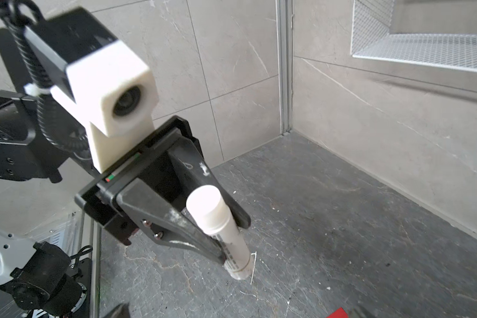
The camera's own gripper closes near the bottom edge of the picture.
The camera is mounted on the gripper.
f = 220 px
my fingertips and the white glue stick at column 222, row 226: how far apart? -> about 57mm
